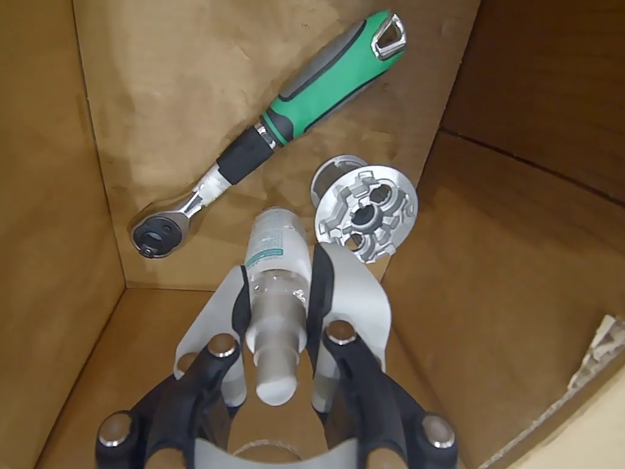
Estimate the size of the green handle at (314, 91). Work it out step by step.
Physical span ~ 8.8 cm
Endpoints: (267, 129), (401, 23)
Span in pixels = sqrt((401 - 267)**2 + (129 - 23)**2) = 171 px
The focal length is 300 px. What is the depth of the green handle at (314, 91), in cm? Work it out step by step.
Depth = focal length * physical span / span in pixels = 300 * 8.8 / 171 = 15.4 cm
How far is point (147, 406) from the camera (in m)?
0.07
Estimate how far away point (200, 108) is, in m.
0.17
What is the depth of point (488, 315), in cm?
15.0
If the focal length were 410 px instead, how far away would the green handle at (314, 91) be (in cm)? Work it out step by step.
Depth = focal length * physical span / span in pixels = 410 * 8.8 / 171 = 21.1 cm
